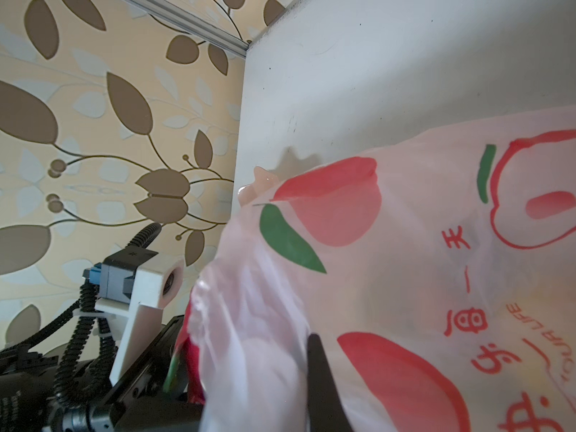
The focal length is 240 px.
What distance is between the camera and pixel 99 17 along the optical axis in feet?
2.077

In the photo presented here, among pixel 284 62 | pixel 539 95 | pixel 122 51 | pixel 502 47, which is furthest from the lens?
pixel 122 51

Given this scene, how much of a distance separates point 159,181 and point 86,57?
32.2 centimetres

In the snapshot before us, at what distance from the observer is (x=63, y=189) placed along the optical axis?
64.0 cm

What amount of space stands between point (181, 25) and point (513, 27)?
811 mm

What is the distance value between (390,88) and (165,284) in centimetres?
33.7

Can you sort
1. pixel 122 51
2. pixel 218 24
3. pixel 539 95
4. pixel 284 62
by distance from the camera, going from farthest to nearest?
pixel 218 24, pixel 122 51, pixel 284 62, pixel 539 95

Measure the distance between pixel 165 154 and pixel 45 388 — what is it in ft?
2.132

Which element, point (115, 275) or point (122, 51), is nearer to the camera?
point (115, 275)

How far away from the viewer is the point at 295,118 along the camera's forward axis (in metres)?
0.491

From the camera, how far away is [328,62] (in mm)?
417

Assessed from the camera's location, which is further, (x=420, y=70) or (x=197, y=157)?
(x=197, y=157)

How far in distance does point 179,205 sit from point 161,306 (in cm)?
64.0

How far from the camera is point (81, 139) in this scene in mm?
646

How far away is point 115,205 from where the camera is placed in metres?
0.706

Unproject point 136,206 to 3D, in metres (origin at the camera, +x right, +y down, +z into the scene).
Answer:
(-0.442, -0.026, 0.735)

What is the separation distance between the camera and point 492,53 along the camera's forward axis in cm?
22.4

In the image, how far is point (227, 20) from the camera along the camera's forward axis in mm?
710

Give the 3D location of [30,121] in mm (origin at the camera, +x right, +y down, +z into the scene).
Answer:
(-597, -204, 593)

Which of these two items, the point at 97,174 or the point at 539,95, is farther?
the point at 97,174

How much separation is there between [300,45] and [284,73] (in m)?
0.063

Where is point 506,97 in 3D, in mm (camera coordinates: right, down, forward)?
(205, -104, 215)

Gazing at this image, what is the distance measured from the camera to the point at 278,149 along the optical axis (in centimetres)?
53.6
